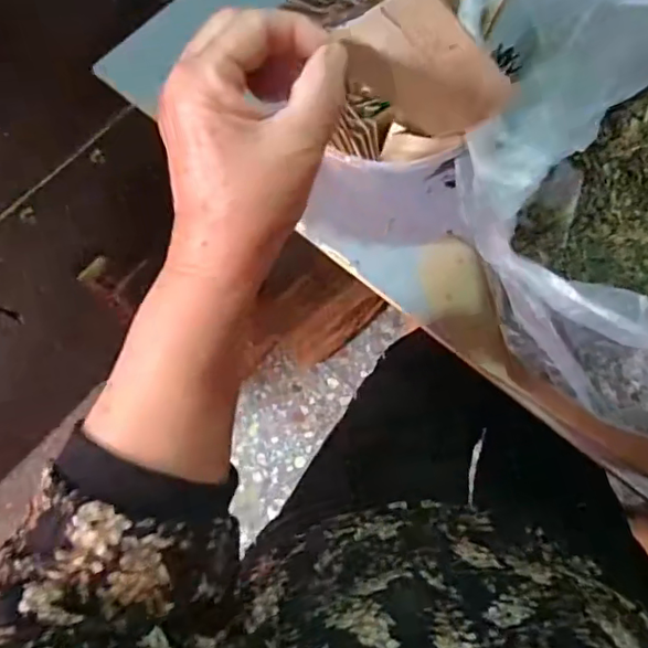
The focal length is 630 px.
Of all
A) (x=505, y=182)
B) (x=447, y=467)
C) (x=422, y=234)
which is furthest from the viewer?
(x=447, y=467)

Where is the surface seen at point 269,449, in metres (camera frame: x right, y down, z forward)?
(-0.082, 0.189, 0.988)

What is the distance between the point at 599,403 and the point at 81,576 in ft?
1.017

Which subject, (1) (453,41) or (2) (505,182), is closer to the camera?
(1) (453,41)

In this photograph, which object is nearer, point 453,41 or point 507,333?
point 453,41

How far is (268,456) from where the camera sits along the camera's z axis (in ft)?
3.233

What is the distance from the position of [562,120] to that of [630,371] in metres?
0.164

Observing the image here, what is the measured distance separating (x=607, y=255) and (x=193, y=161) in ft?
0.940

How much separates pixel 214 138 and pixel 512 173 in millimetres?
212

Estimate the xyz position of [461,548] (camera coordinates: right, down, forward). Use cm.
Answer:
(7.6, 12.2, 35.6)

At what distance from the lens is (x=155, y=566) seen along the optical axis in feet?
0.929

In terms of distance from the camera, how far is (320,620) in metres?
0.260

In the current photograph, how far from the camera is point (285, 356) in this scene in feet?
3.362

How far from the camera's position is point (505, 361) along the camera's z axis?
458 mm

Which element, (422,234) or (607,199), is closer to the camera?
(607,199)

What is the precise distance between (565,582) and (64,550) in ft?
0.799

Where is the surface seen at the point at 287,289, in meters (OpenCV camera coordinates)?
(-0.054, -0.055, 0.949)

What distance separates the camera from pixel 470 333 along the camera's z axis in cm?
46.5

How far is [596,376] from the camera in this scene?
40.5cm

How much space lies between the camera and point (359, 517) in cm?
42.7

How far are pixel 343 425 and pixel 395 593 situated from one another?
28.7 centimetres

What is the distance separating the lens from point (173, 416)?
0.278 meters

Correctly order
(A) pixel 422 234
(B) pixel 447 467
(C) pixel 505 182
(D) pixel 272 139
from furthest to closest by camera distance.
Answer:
1. (B) pixel 447 467
2. (A) pixel 422 234
3. (C) pixel 505 182
4. (D) pixel 272 139
